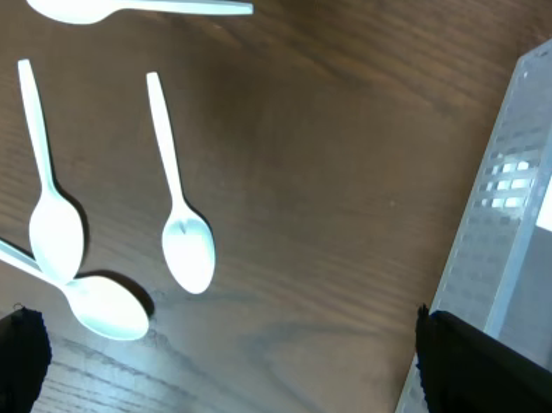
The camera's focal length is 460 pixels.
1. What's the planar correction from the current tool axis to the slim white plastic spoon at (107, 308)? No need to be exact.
You'd move 9 cm left and 16 cm down.
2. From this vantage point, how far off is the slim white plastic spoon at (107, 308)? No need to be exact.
Roughly 33 cm from the viewpoint.
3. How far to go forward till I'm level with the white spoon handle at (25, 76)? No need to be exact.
27 cm in the pointing direction.
